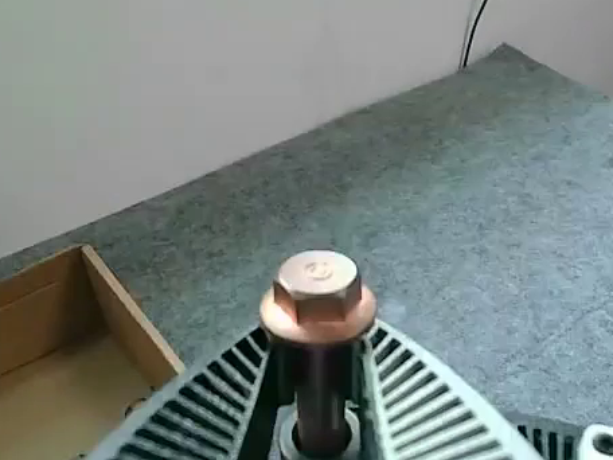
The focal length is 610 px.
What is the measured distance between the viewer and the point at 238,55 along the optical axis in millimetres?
476

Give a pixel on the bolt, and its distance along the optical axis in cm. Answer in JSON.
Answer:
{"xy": [319, 296], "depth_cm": 11.3}

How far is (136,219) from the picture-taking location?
1.543 ft

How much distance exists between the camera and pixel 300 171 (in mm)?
516

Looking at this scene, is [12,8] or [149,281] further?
[149,281]

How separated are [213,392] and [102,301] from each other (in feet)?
0.902

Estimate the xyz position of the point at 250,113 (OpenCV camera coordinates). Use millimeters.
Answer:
(-47, -98, 513)

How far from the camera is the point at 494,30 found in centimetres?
65.9

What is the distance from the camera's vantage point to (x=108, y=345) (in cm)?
37.8

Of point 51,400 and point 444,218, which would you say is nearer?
point 51,400

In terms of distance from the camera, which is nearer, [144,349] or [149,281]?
[144,349]

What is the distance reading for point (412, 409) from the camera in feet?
0.308

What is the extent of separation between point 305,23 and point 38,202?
248 mm

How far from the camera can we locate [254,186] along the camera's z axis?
1.641ft

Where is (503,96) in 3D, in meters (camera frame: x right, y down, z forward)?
(0.203, -0.138, 0.618)

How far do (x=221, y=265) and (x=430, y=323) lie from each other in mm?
150

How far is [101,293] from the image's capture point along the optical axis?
35.2cm

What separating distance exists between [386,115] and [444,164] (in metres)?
0.095
